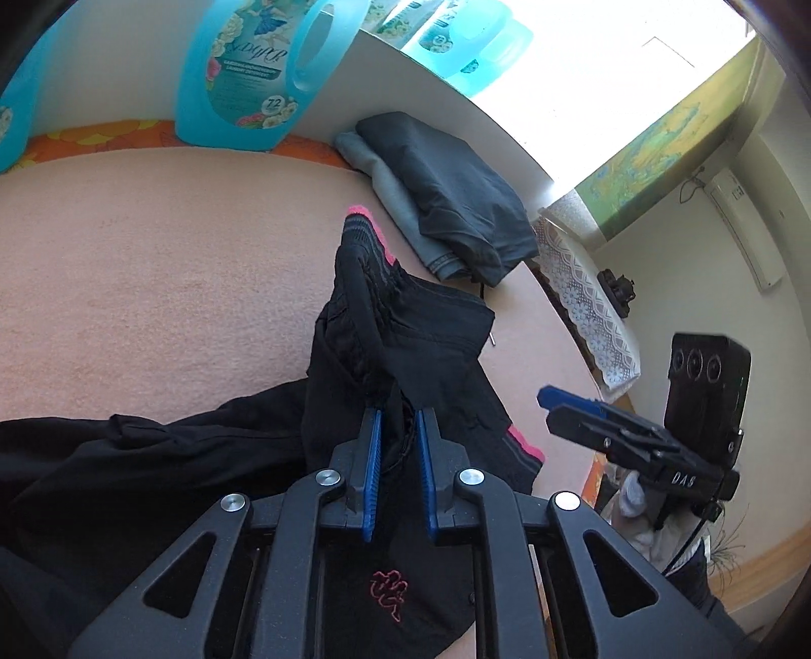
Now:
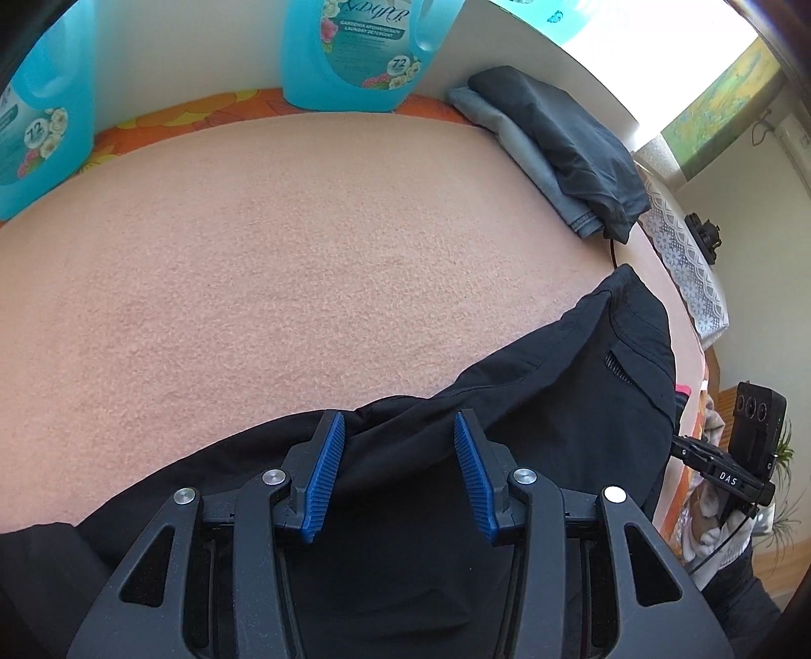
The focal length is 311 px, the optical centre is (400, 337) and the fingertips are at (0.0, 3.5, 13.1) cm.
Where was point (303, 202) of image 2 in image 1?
[141, 226]
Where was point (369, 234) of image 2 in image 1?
[182, 260]
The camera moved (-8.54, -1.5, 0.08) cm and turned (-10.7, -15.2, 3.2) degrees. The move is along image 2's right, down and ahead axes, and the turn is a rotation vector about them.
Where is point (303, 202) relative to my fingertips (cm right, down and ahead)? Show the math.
Same point in image 1: (141, 226)
Lens distortion: too large to triangulate
Estimated depth ~ 18.4 cm
Right of the camera ~ -6.4 cm
Down from the camera ~ -8.9 cm
From the fingertips = (right, down, depth) - fingertips = (-6.4, -8.9, 18.4) - (0.0, 3.5, 13.1) = (-6.4, -12.4, 5.3) cm
Is that point where the fingertips would close? no
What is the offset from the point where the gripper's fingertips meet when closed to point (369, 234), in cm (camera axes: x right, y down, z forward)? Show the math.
Same point in image 1: (182, 260)
Lens distortion: too large to triangulate
Estimated depth ~ 19.2 cm
Right of the camera ~ -2.0 cm
Down from the camera ~ -6.6 cm
From the fingertips = (right, down, depth) - fingertips = (-2.0, -6.6, 19.2) - (0.0, 3.5, 13.1) = (-2.0, -10.1, 6.1) cm
Is that point where the fingertips would close? no
